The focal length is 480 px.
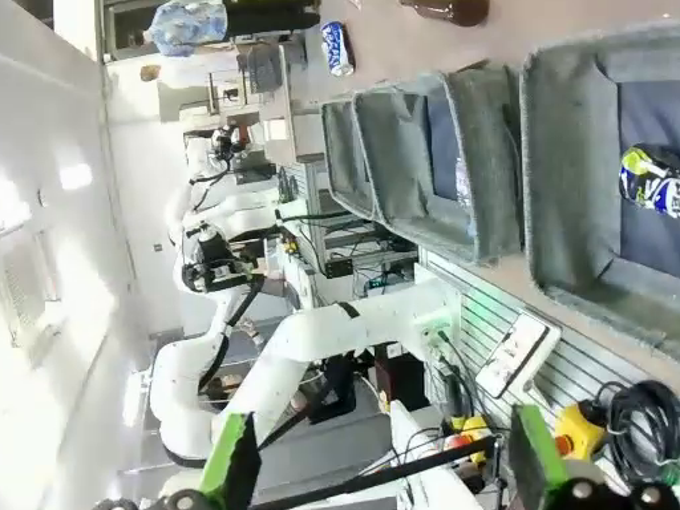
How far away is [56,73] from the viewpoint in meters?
3.752

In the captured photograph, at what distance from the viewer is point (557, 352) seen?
0.716 meters

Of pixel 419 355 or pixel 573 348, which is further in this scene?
pixel 419 355

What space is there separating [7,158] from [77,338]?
1546 millimetres

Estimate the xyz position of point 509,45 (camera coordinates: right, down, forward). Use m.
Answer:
(0.190, -0.244, 0.490)

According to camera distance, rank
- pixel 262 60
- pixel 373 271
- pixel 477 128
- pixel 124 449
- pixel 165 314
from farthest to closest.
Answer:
pixel 165 314 > pixel 124 449 > pixel 373 271 > pixel 262 60 > pixel 477 128

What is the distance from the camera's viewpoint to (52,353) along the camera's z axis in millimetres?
2955

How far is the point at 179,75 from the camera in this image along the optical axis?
467.8 cm

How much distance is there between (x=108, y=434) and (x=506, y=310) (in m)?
3.897

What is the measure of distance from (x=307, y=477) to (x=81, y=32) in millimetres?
5061

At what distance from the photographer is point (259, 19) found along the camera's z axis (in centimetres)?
358.8

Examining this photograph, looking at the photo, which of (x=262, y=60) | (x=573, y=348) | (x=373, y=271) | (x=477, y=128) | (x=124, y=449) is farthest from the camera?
(x=124, y=449)

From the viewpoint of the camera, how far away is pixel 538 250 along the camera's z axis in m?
0.403

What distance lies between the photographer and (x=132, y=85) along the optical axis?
16.588ft

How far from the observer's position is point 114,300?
4692 millimetres

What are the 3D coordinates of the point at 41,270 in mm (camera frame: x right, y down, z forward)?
(-2223, 81, 3073)

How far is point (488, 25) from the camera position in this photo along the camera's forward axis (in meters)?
0.521

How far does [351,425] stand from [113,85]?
4.635m

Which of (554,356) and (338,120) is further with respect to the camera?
(338,120)

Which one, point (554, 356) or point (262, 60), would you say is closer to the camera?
point (554, 356)

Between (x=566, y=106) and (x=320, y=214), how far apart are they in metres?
1.987

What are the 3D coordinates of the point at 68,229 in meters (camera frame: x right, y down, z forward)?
(-2.390, -0.255, 3.730)

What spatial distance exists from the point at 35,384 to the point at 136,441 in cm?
158.4
